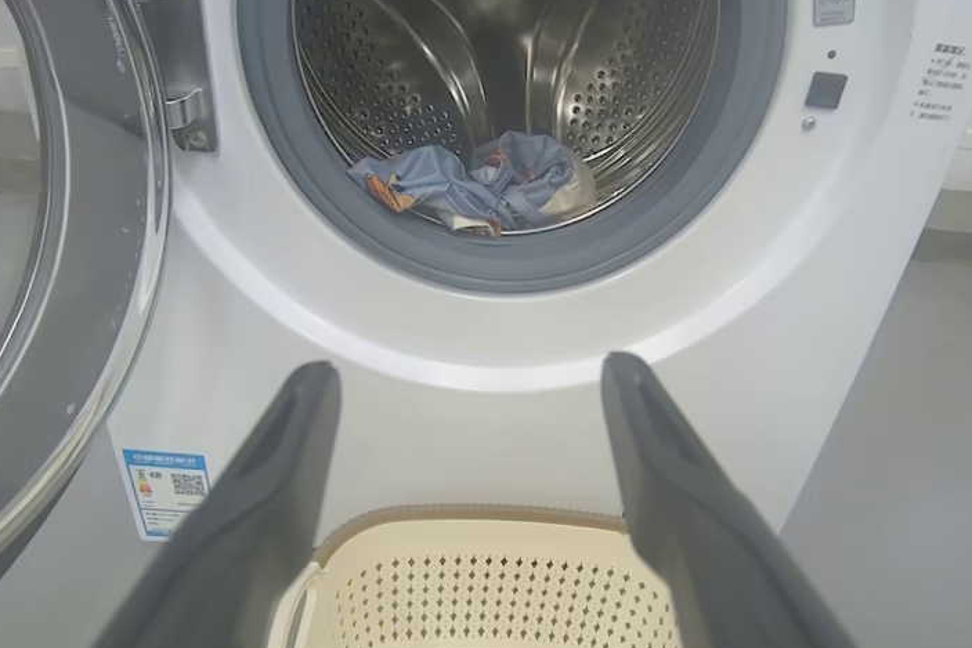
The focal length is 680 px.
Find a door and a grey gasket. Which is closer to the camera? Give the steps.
Door: pixel (83, 187), depth: about 29.4 cm
Grey gasket: pixel (270, 50), depth: about 40.1 cm
Depths: 29.4 < 40.1
Answer: door
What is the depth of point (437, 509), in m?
0.517
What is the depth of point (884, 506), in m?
0.758
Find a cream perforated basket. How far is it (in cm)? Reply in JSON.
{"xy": [490, 600], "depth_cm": 55.7}
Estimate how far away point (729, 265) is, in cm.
48.6
